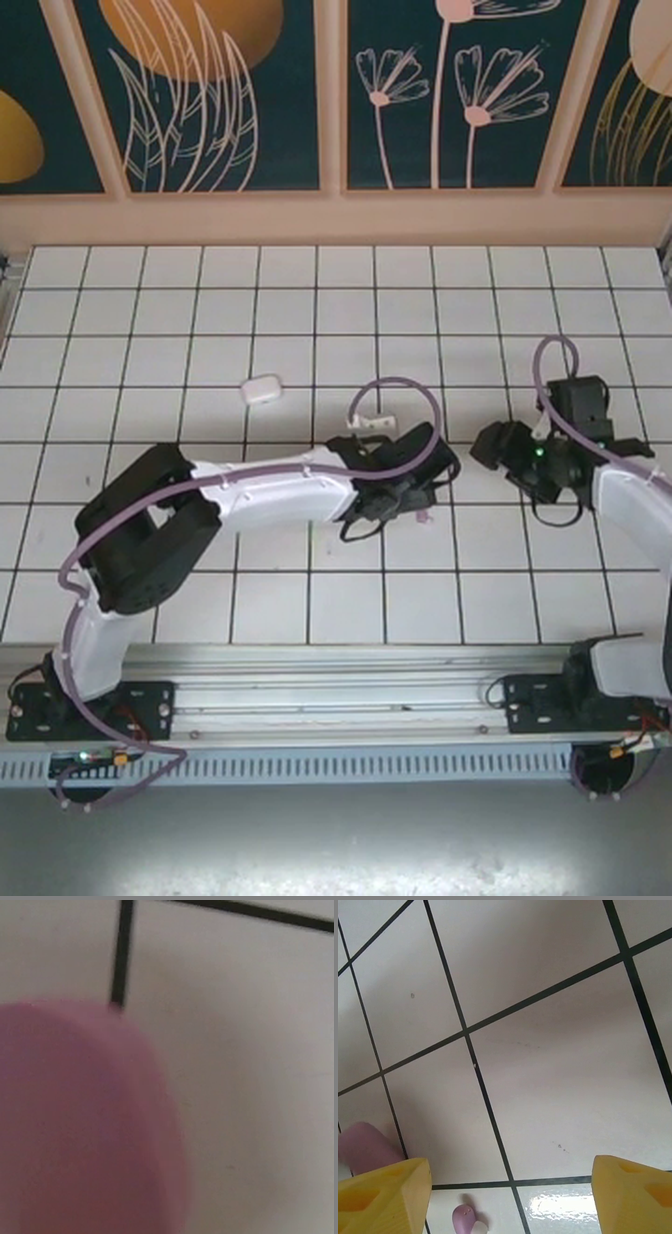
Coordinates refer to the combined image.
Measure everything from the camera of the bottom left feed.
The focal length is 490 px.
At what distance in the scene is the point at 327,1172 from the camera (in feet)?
0.42

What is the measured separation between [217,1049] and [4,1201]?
0.06m

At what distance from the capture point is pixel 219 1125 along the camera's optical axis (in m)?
0.12

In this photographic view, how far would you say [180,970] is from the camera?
12.5 cm

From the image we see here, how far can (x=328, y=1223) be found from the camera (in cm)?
12.8

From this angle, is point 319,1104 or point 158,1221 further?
point 319,1104

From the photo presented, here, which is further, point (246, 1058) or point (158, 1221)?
point (246, 1058)

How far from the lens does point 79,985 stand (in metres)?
0.12

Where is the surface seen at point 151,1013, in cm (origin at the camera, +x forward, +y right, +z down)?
(12.3, -0.4, -1.3)

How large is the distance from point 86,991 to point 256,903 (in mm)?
51

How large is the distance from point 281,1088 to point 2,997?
73 millimetres

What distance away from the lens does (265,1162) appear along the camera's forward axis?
0.412ft

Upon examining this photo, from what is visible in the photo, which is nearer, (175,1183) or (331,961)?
(175,1183)

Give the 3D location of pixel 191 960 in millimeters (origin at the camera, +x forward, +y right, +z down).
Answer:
(126, 6, -27)

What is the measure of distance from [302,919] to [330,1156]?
0.06 meters

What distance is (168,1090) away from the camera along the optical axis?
0.400 feet

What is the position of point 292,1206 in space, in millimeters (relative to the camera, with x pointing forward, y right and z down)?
(126, 33, 37)

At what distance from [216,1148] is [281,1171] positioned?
0.061 feet

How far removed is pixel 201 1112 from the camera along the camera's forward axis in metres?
0.12

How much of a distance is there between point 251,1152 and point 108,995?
5.3cm

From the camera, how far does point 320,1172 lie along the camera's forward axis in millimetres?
129
